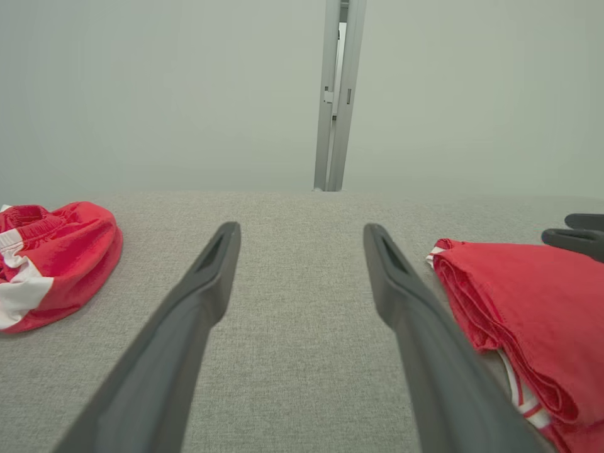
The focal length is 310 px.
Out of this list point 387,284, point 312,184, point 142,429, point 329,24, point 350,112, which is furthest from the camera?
point 312,184

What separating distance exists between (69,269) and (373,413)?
272mm

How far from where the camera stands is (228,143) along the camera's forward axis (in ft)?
2.52

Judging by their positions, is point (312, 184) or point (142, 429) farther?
point (312, 184)

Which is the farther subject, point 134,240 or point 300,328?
point 134,240

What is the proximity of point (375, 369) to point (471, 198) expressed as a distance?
15.73 inches

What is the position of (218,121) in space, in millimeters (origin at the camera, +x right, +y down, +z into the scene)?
(-205, -260, 739)

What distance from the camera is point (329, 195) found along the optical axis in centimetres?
50.4

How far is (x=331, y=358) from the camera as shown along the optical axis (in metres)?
0.24

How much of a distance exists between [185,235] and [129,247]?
2.46 inches

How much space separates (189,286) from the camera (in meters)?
0.08

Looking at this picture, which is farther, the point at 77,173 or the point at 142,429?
the point at 77,173

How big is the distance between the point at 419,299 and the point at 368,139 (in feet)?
2.52

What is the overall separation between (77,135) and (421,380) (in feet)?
2.96

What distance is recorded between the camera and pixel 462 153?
2.768ft

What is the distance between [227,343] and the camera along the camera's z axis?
24.5 cm

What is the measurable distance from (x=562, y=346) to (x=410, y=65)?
2.237 ft

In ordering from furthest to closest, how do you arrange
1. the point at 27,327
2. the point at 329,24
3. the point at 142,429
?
the point at 329,24
the point at 27,327
the point at 142,429

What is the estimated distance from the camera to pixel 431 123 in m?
0.79

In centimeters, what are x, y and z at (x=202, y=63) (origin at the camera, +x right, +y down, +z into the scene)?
(-22.6, -37.0, 67.3)

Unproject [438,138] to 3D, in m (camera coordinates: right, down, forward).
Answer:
(0.359, -0.234, 0.813)

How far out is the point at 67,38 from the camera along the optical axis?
613 mm

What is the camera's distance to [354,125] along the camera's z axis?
77.4 centimetres
